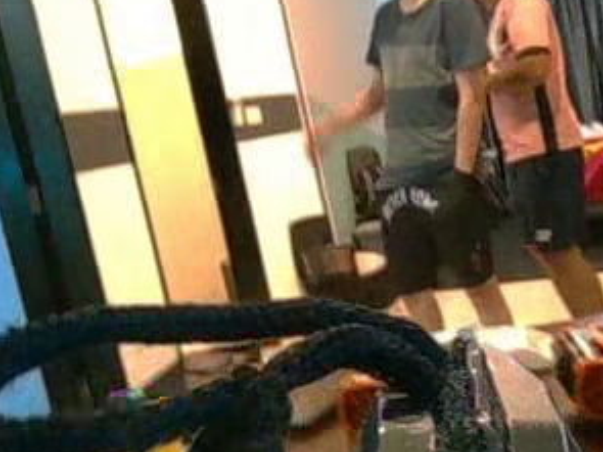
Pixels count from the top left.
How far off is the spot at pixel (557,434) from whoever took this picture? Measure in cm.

8.3 centimeters

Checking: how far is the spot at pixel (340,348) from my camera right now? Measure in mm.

96 millimeters

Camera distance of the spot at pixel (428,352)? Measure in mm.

95 millimeters

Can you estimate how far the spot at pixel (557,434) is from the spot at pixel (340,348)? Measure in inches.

1.0 inches

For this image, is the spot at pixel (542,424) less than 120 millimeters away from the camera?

yep

